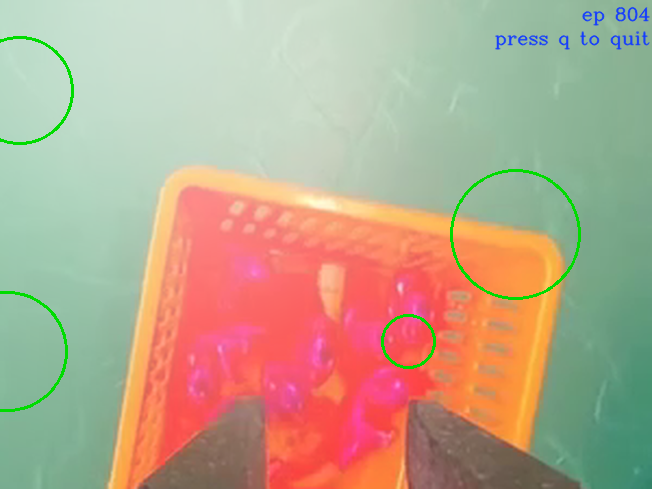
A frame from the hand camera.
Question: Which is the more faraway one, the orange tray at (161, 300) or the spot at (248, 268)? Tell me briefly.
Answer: I think the spot at (248, 268).

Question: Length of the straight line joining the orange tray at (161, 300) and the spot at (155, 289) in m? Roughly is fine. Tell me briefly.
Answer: That's roughly 0.01 metres.

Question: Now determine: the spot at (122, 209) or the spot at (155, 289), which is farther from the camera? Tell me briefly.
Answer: The spot at (122, 209).

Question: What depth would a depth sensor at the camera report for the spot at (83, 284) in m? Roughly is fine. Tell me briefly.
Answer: It's roughly 0.23 metres from the lens.

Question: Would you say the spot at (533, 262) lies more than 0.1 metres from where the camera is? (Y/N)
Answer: Y

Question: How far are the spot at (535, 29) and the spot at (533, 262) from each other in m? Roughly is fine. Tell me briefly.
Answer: It comes to 0.10 metres.

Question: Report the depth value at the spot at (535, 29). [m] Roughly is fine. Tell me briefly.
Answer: Approximately 0.26 metres.

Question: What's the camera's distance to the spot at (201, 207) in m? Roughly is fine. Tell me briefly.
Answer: I'd estimate 0.20 metres.

